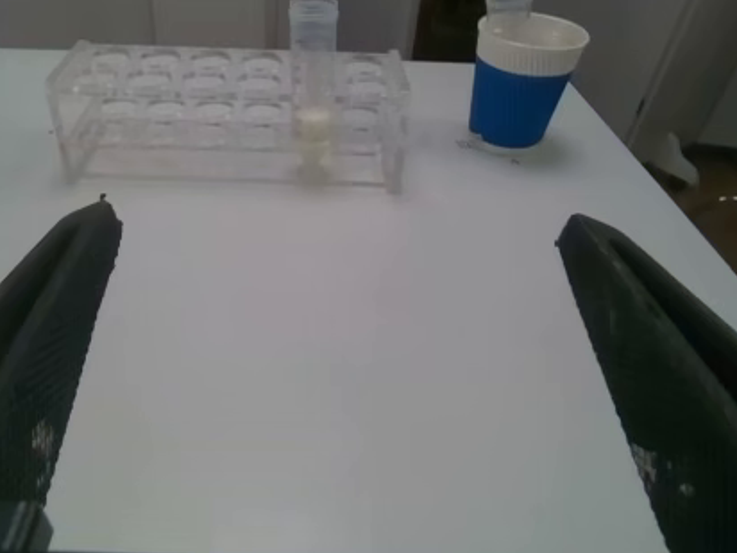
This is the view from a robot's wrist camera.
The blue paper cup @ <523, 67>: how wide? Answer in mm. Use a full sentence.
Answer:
The span of the blue paper cup @ <523, 67> from edge to edge is 62 mm.
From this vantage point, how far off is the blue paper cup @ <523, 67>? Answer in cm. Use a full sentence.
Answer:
The depth of the blue paper cup @ <523, 67> is 40.3 cm.
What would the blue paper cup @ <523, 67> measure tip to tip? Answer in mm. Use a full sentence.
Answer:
The longest side of the blue paper cup @ <523, 67> is approximately 98 mm.
